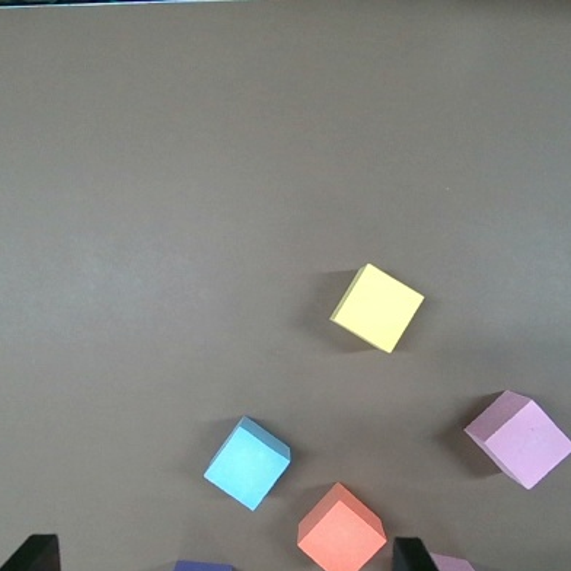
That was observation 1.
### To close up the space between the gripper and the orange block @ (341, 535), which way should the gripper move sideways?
right

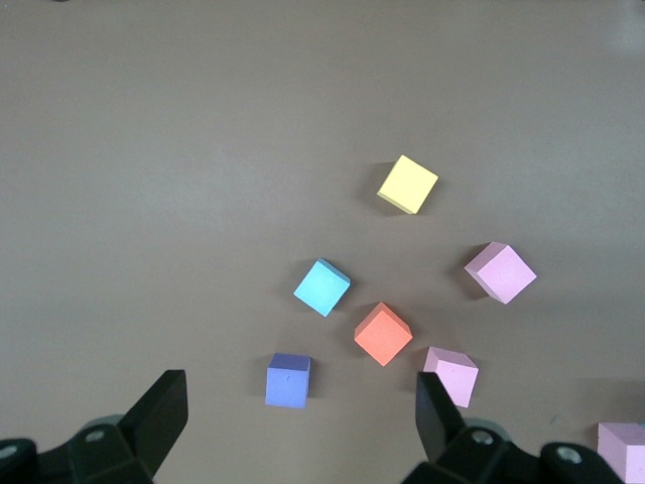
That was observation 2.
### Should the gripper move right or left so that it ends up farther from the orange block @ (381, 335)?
left

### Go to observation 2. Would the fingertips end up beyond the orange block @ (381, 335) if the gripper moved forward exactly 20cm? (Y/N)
N.

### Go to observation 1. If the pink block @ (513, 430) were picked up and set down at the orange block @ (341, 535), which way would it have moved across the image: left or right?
left

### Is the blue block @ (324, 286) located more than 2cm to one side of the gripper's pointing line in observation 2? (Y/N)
Y.

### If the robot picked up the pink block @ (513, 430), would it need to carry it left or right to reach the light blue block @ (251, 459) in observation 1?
left

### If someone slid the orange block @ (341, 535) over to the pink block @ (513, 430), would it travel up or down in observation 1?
up

